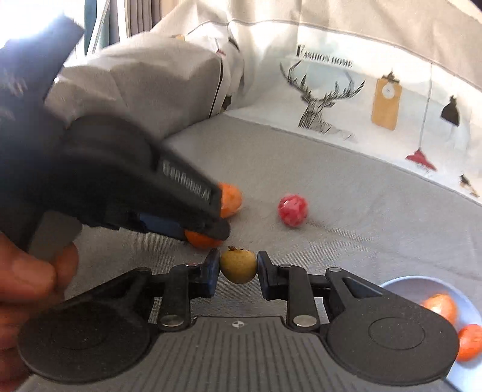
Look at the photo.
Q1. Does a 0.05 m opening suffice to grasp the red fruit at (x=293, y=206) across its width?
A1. Yes

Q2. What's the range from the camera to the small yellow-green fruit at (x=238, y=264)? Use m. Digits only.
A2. 0.121

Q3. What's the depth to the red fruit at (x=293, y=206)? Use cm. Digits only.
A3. 21.8

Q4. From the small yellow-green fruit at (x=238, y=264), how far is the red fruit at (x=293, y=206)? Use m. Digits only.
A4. 0.115

